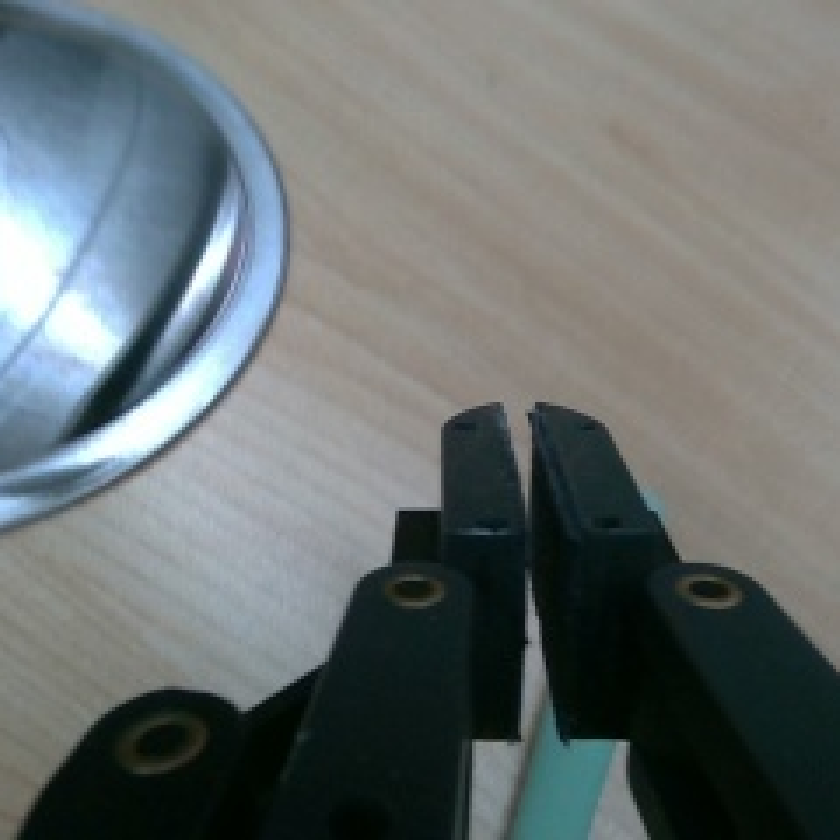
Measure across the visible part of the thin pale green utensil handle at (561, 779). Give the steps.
Physical span ≈ 1.3 cm
Opposite edges: (525, 769), (599, 790)
Span in pixels = √((599 - 525)² + (790 - 769)²) = 77 px
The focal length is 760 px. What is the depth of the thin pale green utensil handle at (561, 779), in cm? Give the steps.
Distance = focal length · physical span / span in pixels = 760 · 1.3 / 77 = 12.8 cm
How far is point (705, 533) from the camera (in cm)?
16.6
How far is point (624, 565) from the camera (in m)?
0.07
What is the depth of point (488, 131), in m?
0.21
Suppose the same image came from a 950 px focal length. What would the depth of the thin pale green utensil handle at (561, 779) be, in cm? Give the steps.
Distance = focal length · physical span / span in pixels = 950 · 1.3 / 77 = 16.0 cm
